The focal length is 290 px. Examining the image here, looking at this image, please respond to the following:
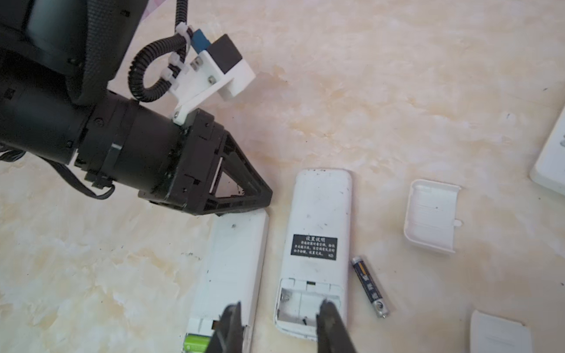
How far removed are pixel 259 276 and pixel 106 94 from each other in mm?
173

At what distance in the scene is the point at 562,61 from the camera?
0.296 m

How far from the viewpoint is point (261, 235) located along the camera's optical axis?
0.863 feet

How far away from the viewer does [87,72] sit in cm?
15.7

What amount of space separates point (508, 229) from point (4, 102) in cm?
34.5

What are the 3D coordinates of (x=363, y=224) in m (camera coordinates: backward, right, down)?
(-0.261, 0.070, 0.039)

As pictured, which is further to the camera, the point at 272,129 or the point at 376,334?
the point at 272,129

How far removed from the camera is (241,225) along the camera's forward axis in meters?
0.270

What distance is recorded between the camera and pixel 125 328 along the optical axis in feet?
0.874

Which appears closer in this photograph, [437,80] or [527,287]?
[527,287]

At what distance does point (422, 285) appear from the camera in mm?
227

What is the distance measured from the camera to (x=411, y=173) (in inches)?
10.82

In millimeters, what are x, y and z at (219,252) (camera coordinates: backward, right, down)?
(-262, -57, 62)

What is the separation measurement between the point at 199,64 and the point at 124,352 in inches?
9.41

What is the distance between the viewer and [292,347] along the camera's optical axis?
7.5cm

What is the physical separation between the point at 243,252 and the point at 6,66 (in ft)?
0.643

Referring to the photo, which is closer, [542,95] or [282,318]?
[282,318]
